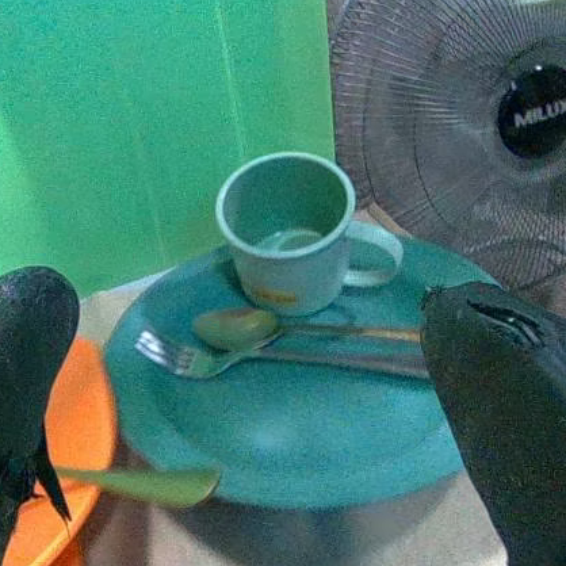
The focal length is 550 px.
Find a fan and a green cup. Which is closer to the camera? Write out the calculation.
Fan: at (482, 98), depth ~ 56.3 cm
Green cup: at (286, 206), depth ~ 35.9 cm
Comparison: 35.9 < 56.3
Answer: green cup
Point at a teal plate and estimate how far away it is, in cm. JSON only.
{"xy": [298, 436], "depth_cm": 27.7}
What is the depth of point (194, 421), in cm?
29.3
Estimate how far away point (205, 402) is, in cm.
30.6
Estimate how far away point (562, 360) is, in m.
0.069
